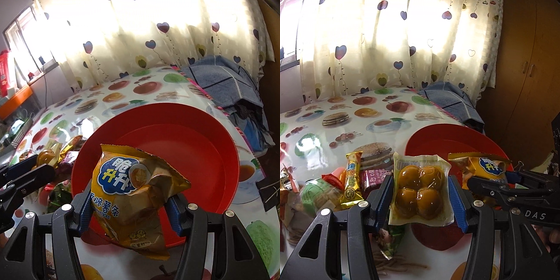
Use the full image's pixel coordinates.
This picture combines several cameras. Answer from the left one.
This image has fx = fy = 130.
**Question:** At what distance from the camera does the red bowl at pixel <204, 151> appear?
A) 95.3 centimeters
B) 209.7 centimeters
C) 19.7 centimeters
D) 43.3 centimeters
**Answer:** C

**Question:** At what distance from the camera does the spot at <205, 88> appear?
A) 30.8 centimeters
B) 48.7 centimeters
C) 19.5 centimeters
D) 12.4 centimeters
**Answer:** B

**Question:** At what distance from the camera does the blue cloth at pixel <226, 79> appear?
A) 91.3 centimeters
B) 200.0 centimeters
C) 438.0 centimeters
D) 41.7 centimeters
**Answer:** D

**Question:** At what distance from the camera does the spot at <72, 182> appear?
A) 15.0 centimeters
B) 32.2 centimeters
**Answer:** A

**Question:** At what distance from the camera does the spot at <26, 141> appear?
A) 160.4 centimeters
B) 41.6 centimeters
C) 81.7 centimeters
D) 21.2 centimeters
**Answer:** B

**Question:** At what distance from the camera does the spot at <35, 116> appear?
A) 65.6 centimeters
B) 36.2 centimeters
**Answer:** A

